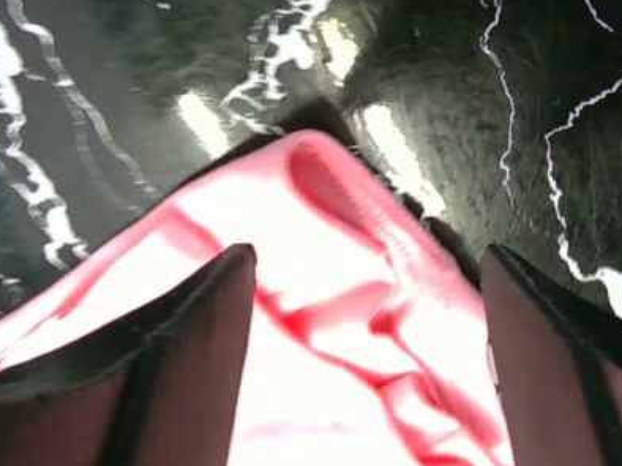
How far from the tips of my gripper is the pink cloth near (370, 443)?
Answer: approx. 0.118 m
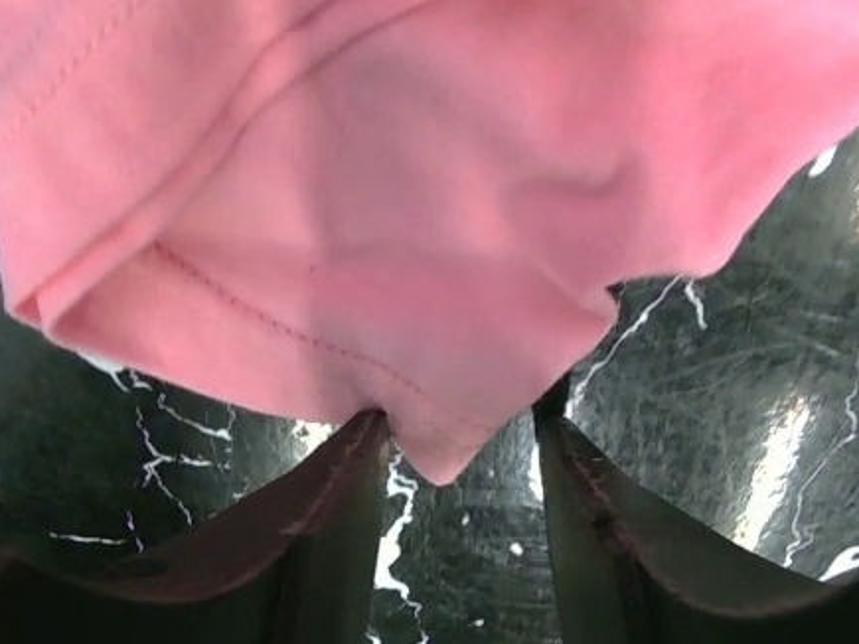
How far from the tips of my gripper is the pink cloth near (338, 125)?
Answer: approx. 0.066 m
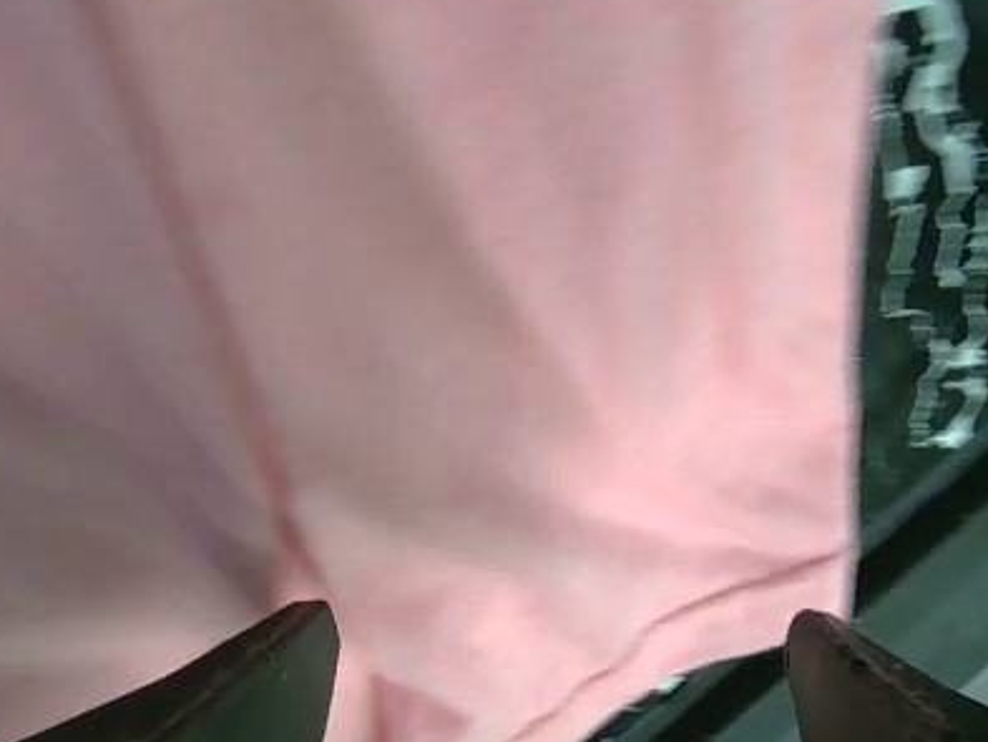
How far from the tips of my gripper is the pink cloth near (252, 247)?
Answer: approx. 0.069 m
